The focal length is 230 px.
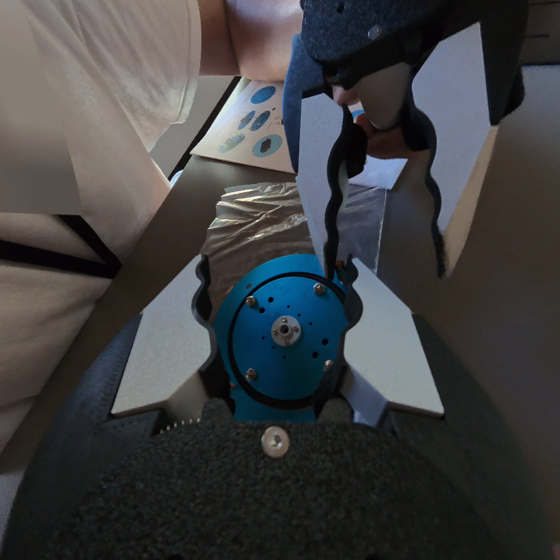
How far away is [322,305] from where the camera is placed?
155 millimetres

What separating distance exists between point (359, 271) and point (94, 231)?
0.893 feet

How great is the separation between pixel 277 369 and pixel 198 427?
9.9 centimetres

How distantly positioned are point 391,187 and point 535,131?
0.362 ft

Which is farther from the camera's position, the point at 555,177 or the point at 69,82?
the point at 69,82

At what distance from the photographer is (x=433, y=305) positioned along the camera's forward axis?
0.513ft

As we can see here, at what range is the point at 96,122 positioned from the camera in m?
0.232

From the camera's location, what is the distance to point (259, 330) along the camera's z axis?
162 millimetres

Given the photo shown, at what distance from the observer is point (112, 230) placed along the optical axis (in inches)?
10.57

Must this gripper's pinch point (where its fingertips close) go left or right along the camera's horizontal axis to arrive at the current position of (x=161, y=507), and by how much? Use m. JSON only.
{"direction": "left", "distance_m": 0.020}

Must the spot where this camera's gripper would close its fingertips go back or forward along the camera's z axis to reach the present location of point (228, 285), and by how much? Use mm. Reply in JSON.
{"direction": "forward", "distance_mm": 67}

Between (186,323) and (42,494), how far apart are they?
4.8 cm

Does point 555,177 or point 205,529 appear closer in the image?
point 205,529

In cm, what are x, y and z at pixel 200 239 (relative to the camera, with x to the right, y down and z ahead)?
(-8.7, -4.5, 25.9)

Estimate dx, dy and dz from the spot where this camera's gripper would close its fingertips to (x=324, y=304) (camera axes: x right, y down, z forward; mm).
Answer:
(30, 31, 3)

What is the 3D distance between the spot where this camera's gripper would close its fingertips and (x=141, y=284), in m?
0.187

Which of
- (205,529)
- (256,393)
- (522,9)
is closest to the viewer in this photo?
(205,529)

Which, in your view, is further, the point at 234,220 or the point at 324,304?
the point at 234,220

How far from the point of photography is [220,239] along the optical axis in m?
0.248

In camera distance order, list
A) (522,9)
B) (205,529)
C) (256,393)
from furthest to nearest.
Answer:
(256,393) → (522,9) → (205,529)

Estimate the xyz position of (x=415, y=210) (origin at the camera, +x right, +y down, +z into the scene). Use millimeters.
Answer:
(109, -56, 190)

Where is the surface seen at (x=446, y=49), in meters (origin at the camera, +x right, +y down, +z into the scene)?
(0.069, -0.096, 0.097)

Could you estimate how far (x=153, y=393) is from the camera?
6.3 cm

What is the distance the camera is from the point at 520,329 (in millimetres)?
136

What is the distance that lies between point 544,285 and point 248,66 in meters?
0.415

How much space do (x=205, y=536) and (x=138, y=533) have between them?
1.1 cm

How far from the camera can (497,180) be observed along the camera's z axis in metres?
0.178
